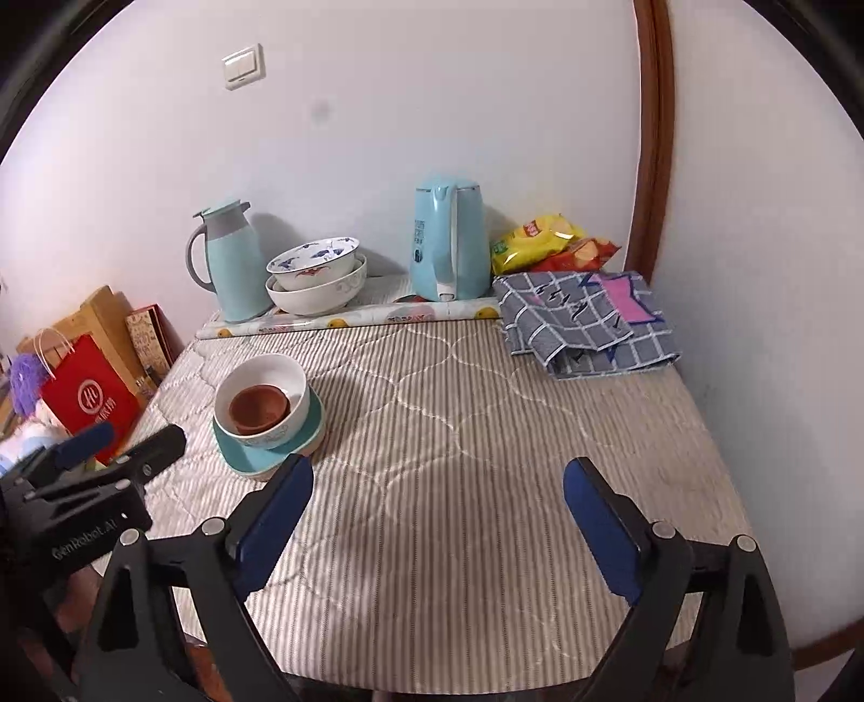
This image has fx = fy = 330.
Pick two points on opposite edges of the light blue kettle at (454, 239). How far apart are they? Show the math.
Actual span ≈ 12.9 cm
Edge pixels: (411, 242), (488, 238)
Span in pixels = √((488 - 411)² + (242 - 238)²) = 77 px
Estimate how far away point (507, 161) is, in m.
0.546
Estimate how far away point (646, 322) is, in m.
0.445
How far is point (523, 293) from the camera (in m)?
0.475
